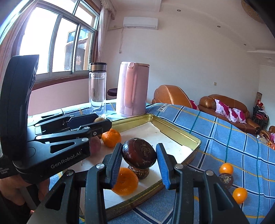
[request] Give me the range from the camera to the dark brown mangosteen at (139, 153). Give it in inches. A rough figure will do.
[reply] About 4 in.
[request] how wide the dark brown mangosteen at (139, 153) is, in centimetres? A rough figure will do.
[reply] That'd be about 4 cm.
